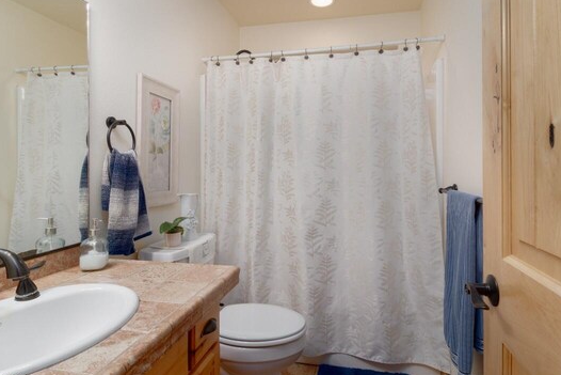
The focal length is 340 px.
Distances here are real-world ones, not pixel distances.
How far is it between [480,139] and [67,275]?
158 centimetres

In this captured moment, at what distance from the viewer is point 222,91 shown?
214 cm

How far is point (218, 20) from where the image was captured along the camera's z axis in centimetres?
250

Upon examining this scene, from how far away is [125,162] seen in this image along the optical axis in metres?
1.38

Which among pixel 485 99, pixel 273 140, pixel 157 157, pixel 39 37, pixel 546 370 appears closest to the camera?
pixel 546 370

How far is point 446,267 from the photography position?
1.56 metres

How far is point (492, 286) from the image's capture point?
2.78ft

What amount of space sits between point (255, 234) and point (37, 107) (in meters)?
1.34

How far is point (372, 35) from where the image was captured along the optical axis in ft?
9.16

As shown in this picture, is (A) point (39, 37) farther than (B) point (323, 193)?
No

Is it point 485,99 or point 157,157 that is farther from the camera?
point 157,157

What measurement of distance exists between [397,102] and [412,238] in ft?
2.51

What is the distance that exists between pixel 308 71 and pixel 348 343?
1.63 metres

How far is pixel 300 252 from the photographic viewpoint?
2.08 metres

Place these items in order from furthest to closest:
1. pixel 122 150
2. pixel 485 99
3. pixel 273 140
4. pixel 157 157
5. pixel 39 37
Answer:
pixel 273 140 → pixel 157 157 → pixel 122 150 → pixel 39 37 → pixel 485 99

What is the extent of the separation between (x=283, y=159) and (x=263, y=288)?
81 cm

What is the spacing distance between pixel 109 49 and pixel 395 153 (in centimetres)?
153

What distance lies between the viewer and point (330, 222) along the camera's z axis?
2.05m

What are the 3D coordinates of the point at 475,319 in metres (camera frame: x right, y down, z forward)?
(0.69, 0.47, 1.28)

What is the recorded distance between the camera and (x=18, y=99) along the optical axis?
0.98 metres

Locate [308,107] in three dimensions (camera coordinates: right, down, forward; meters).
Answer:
(0.17, -0.48, 2.04)

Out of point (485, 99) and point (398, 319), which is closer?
point (485, 99)

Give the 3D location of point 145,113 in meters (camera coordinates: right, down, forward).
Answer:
(-0.67, -0.36, 1.65)
